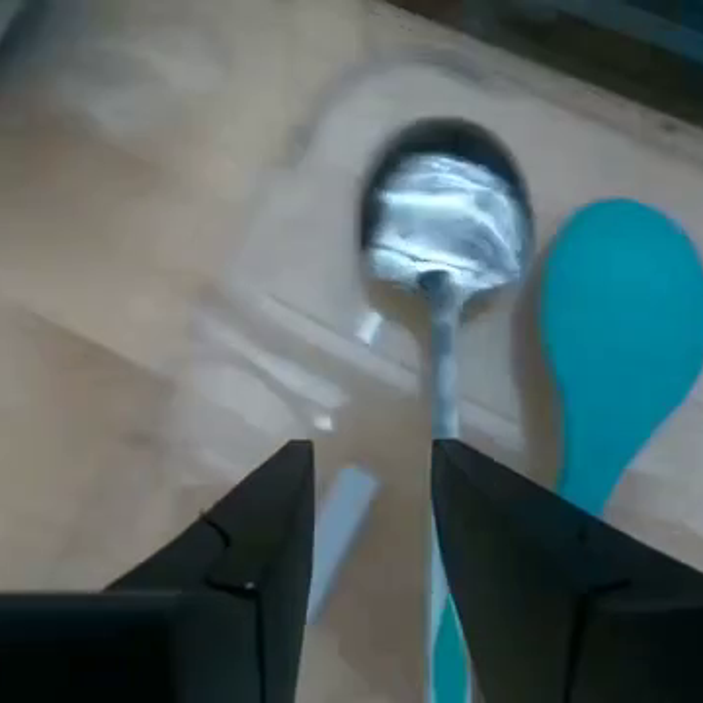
(1) If a line-scan sensor read this frame column by column starting from the left edge, which would it capture first, the silver spoon located at (444, 211) or the teal spoon located at (623, 332)? Format: JSON
Solution: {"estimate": "the silver spoon"}
(2) Turn the image upside down: which of the silver spoon located at (444, 211) or the teal spoon located at (623, 332) would now appear higher? Format: JSON
Solution: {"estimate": "the teal spoon"}
(3) If someone at the camera is told to take the leftmost of the two, which do they pick, the teal spoon located at (623, 332) or the silver spoon located at (444, 211)? Format: JSON
Solution: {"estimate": "the silver spoon"}
